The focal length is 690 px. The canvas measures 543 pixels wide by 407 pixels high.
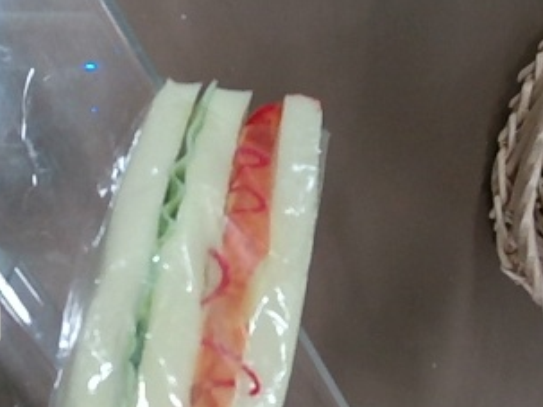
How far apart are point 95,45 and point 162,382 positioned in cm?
10.5

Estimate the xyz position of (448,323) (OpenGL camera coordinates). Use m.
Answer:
(0.101, -0.070, -0.405)

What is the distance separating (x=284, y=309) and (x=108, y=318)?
0.04 meters

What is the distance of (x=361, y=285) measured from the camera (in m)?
0.39

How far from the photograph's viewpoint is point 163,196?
0.16 meters

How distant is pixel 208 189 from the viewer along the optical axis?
0.539 feet

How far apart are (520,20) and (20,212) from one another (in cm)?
27.7

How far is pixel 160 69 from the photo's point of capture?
1.128ft

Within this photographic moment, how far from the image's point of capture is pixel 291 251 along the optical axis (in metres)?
0.16

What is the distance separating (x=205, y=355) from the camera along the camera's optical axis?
0.14 meters

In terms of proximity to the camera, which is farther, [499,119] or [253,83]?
[499,119]

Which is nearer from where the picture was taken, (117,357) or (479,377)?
(117,357)

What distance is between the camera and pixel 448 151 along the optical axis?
382mm

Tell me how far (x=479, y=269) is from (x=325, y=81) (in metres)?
0.14

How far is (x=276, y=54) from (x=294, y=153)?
18.6 cm

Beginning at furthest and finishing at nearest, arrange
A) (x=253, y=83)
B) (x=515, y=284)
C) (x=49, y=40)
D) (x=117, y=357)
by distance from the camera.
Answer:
1. (x=515, y=284)
2. (x=253, y=83)
3. (x=49, y=40)
4. (x=117, y=357)

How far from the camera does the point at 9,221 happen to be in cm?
20.2

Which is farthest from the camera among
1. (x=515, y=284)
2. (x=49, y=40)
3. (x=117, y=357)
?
(x=515, y=284)

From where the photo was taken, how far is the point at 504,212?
1.194 ft

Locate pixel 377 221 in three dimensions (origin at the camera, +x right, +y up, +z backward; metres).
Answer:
(0.056, -0.011, -0.383)

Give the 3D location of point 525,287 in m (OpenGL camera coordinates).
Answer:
(0.134, -0.046, -0.379)

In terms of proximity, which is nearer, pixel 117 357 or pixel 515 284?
pixel 117 357

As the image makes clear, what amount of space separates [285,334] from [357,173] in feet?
0.77
